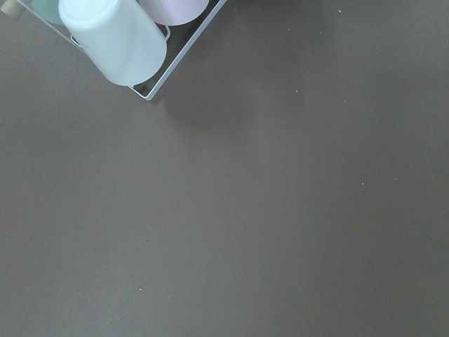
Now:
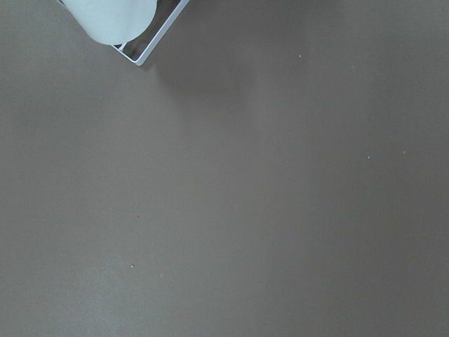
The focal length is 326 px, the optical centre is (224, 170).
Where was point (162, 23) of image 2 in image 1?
[170, 62]
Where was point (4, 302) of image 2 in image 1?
[17, 324]
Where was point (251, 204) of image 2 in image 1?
[253, 228]
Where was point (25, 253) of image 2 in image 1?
[39, 276]
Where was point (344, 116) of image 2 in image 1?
[339, 145]
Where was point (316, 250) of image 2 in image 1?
[316, 272]
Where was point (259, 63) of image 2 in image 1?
[259, 97]
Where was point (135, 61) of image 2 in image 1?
[145, 97]
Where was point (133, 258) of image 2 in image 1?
[142, 280]
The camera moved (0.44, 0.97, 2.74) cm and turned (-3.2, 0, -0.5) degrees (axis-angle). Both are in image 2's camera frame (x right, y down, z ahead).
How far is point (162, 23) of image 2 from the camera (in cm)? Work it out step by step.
Match in image 1: (170, 62)
Lens distortion: small
Corrected for the turn = (170, 62) rotated by (3.2, 0, 0.5) degrees = (170, 41)
Disparity in y = 41 - 23 = 18 px
Pixels from centre = 41 - 170 = -129 px
Depth = (focal length · move down - pixels from centre · move ahead) / disparity = (326 · 0.97 - (-129) · 2.74) / 18 = (316.22 - (-353.46)) / 18 = 669.68 / 18 = 37.2 cm
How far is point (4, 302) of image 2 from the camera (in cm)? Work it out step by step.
Match in image 1: (17, 324)
Lens distortion: small
Corrected for the turn = (17, 324) rotated by (3.2, 0, 0.5) degrees = (21, 301)
Disparity in x = 21 - 4 = 17 px
Pixels from centre = 21 - 224 = -203 px
Depth = (focal length · move right - pixels from centre · move ahead) / disparity = (326 · 0.44 - (-203) · 2.74) / 17 = (143.44 - (-556.22)) / 17 = 699.66 / 17 = 41.2 cm
